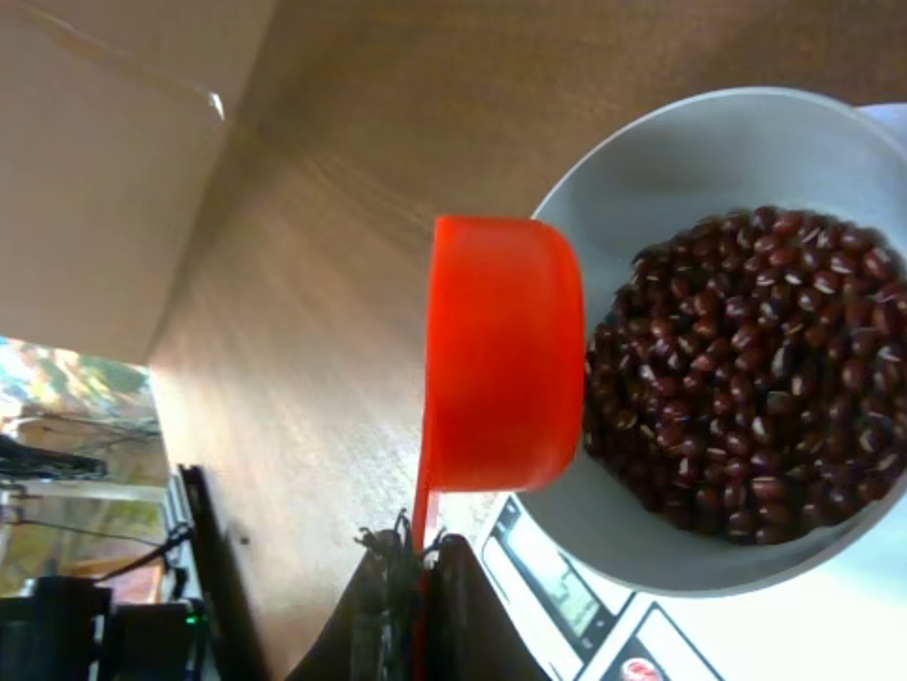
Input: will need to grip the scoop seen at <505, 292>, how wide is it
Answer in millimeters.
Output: Somewhere near 27 mm.
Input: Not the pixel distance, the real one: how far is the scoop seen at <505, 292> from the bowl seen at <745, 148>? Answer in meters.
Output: That's roughly 0.10 m.
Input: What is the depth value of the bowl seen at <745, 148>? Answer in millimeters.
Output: Looks like 157 mm.
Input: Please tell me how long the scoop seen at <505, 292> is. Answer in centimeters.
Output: It measures roughly 5 cm.
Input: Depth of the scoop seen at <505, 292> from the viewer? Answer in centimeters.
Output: Its depth is about 11 cm.
